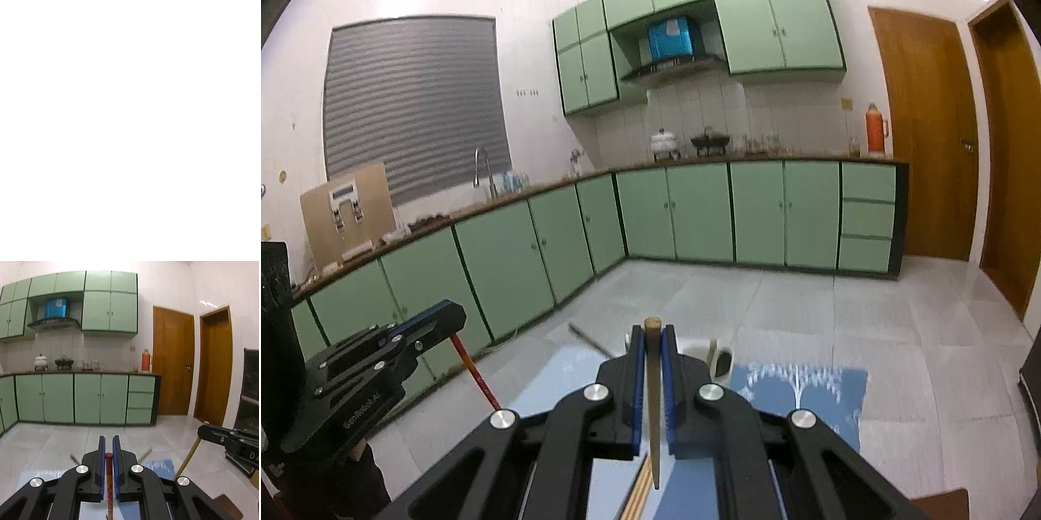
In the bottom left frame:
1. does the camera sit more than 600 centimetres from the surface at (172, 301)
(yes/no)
No
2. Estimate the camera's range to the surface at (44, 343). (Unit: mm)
2163
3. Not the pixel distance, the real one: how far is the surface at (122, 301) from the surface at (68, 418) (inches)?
73
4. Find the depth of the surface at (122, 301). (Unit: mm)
1874
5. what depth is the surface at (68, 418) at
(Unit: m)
1.95
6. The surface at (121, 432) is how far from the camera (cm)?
194
